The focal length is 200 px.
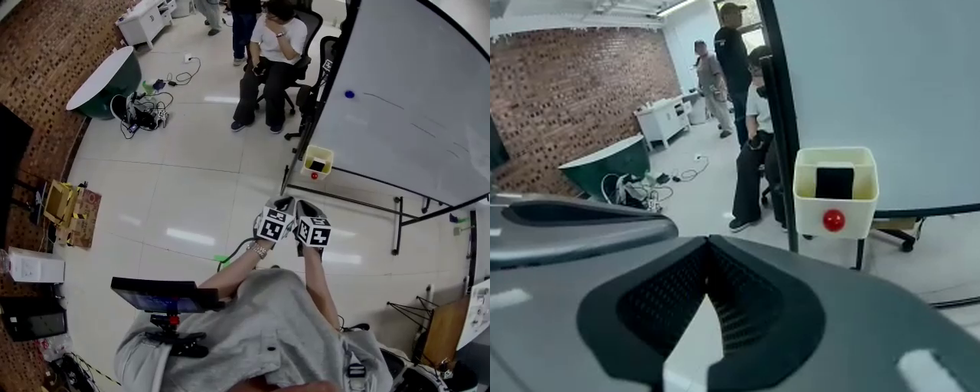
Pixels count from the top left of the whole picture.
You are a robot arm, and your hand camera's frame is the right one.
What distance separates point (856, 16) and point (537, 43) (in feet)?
10.413

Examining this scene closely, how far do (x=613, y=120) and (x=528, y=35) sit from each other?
1694 mm

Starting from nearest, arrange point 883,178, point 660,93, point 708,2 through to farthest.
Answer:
point 883,178, point 708,2, point 660,93

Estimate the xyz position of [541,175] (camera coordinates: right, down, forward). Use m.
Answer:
(-2.297, -0.090, 1.831)

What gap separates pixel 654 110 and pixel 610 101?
0.722 metres

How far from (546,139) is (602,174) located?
956mm

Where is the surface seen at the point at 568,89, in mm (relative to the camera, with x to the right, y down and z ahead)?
(-2175, -1267, 1863)

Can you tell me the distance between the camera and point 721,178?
2173 mm

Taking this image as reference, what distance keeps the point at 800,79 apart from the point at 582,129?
2.966 m

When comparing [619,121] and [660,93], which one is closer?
[619,121]

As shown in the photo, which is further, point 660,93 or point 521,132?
point 660,93

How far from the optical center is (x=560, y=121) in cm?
189.3

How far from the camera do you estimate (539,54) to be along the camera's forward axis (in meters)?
1.372

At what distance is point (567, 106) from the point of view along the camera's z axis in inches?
75.43

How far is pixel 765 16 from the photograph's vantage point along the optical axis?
21.8cm

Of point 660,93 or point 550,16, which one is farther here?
point 660,93

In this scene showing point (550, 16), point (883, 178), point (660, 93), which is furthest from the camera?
point (660, 93)

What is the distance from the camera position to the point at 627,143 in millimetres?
2363

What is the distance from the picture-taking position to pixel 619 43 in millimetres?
2311

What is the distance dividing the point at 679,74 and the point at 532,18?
2760 millimetres

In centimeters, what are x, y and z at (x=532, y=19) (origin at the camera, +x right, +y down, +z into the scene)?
(-246.5, -195.9, 109.5)

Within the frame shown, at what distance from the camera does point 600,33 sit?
6.466ft

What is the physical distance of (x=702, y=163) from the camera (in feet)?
8.299
